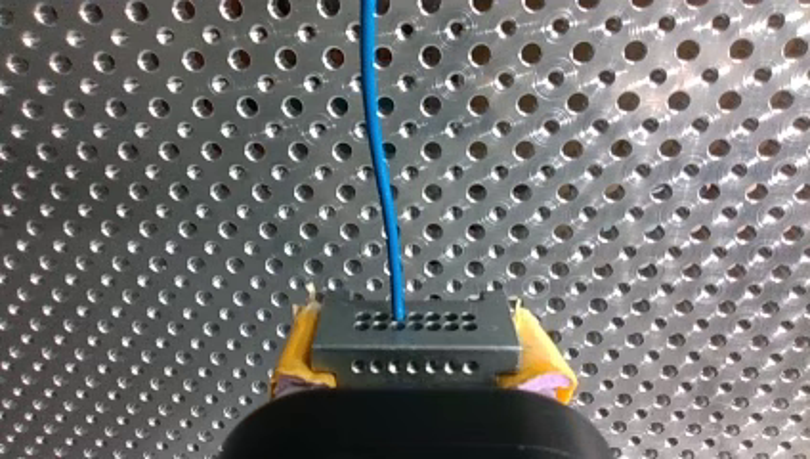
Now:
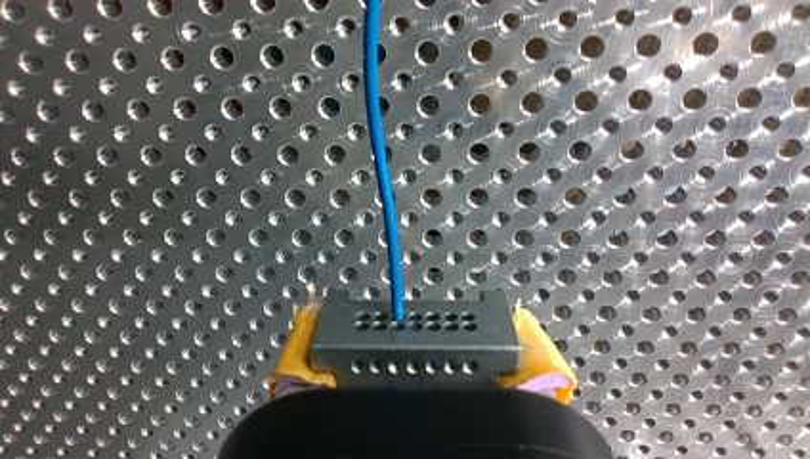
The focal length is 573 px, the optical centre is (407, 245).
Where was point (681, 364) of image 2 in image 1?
[669, 356]
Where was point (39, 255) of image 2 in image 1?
[58, 246]
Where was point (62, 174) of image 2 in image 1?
[83, 169]
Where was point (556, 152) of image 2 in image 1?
[550, 150]
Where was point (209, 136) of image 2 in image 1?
[224, 133]
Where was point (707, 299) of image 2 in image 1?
[693, 291]
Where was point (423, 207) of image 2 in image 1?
[424, 202]
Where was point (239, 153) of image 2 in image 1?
[252, 150]
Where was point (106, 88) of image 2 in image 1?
[129, 87]
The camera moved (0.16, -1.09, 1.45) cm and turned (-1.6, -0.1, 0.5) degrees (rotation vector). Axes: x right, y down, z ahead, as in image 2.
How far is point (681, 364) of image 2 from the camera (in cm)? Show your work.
Match in image 1: (669, 356)
Lens distortion: small
With the camera's turn undone = (669, 356) rotated by (1.6, 0.1, -0.5) degrees = (670, 337)
Parallax in y = 337 - 364 = -27 px
Pixels from centre = 337 - 245 = 92 px
Depth = (focal length × move down - pixels from centre × move ahead) / parallax = (573 × (-1.09) - 92 × 1.45) / (-27) = (-624.57 - 133.4) / (-27) = -757.97 / (-27) = 28.1 cm
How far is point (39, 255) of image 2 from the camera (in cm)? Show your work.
Match in image 1: (58, 246)
Lens distortion: small
With the camera's turn undone = (58, 246) rotated by (1.6, 0.1, -0.5) degrees = (59, 233)
Parallax in y = 233 - 255 = -22 px
Pixels from centre = 233 - 245 = -12 px
Depth = (focal length × move down - pixels from centre × move ahead) / parallax = (573 × (-1.09) - (-12) × 1.45) / (-22) = (-624.57 - (-17.4)) / (-22) = -607.17 / (-22) = 27.6 cm
